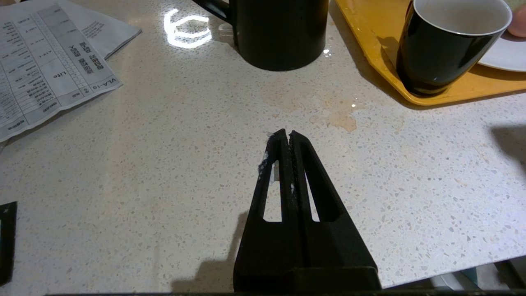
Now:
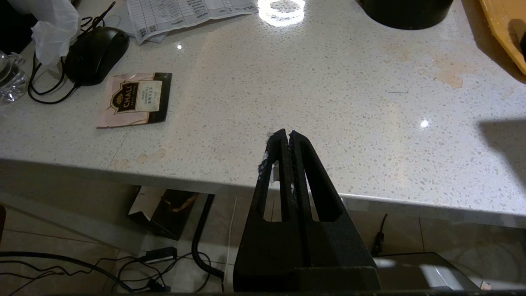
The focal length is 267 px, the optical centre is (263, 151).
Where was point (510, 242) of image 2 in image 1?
hidden
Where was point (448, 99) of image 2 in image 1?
[346, 147]
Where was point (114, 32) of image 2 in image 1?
out of view
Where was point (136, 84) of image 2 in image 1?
out of view
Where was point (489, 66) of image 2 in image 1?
[376, 96]
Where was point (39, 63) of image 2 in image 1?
out of view
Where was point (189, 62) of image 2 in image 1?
[42, 177]
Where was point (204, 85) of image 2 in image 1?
[64, 207]
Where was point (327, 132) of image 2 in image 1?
[225, 232]
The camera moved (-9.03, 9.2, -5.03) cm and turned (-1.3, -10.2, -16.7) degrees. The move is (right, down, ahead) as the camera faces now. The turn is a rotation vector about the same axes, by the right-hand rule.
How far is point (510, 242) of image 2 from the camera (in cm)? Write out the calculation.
Match in image 1: hidden, so can't triangulate
Estimated depth ≈ 100.2 cm
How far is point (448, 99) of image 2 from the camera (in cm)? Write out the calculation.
Match in image 1: (346, 147)
Lens distortion: small
Without the rotation = (346, 147) rotated by (1.3, 10.2, 16.7) degrees = (399, 174)
Disparity in y = 174 - 99 = 75 px
Pixels from centre = 174 - 151 = 23 px
Depth = (focal length * move down - pixels from centre * move ahead) / disparity = (267 * 9.2 - 23 * (-5.03)) / 75 = (2456.4 - (-115.69)) / 75 = 2572.09 / 75 = 34.3 cm
